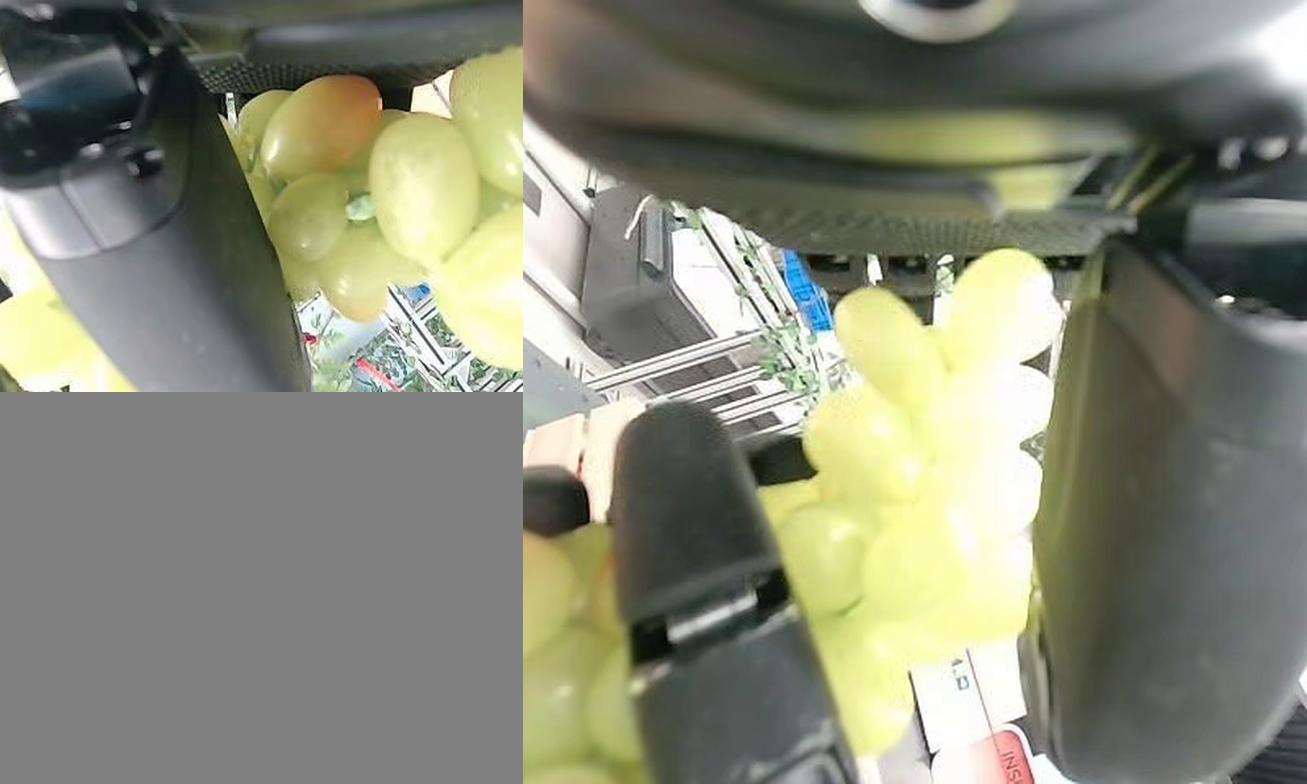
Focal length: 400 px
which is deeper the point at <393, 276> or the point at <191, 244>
The point at <393, 276>
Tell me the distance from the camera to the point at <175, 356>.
About 70 mm
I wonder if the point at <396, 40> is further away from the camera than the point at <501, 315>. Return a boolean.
False
